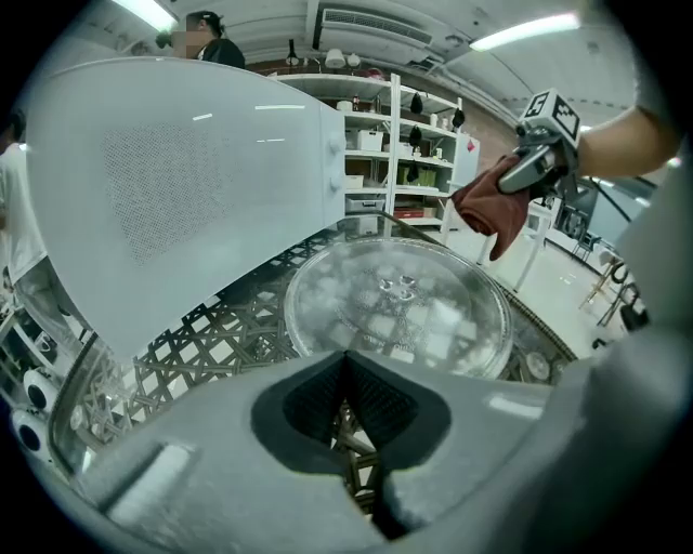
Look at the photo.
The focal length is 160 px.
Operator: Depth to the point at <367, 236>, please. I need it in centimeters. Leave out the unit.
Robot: 36.4
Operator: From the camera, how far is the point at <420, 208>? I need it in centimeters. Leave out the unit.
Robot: 224.8
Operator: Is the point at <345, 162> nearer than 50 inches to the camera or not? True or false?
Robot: False
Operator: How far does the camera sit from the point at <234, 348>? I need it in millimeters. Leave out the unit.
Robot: 134
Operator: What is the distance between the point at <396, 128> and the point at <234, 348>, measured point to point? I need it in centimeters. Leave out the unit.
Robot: 220.4
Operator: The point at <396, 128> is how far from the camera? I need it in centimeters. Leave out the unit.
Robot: 140.7
